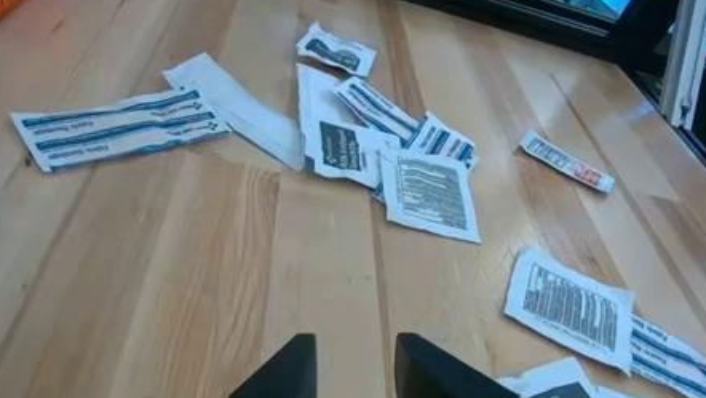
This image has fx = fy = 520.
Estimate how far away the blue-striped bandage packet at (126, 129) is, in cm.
23.3
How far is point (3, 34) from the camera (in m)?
0.262
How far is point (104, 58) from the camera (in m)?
0.270
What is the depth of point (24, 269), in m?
0.171
